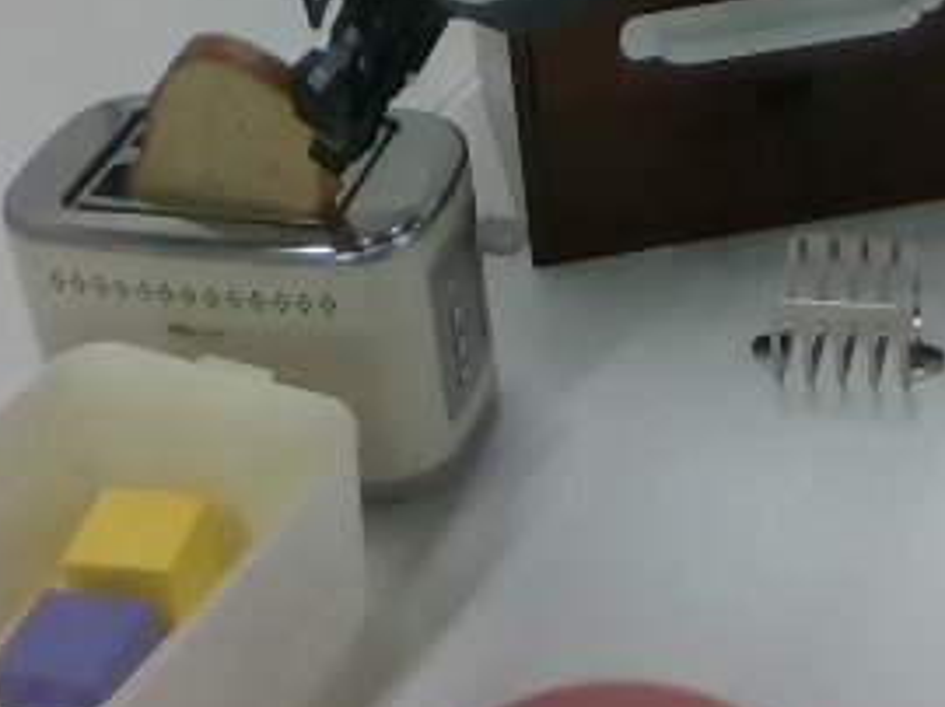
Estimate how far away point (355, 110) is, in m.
1.054
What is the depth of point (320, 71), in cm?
100.1
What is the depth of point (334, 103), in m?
1.000
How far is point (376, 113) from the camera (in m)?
1.101
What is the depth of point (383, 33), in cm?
100.9
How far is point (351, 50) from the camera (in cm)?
100.5
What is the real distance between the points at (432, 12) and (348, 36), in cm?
4.4
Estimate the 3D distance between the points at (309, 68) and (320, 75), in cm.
0.6
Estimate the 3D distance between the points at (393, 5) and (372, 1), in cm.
1.0
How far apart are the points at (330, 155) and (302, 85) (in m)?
0.084
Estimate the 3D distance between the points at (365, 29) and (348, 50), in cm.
1.4
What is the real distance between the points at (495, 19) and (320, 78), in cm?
19.5
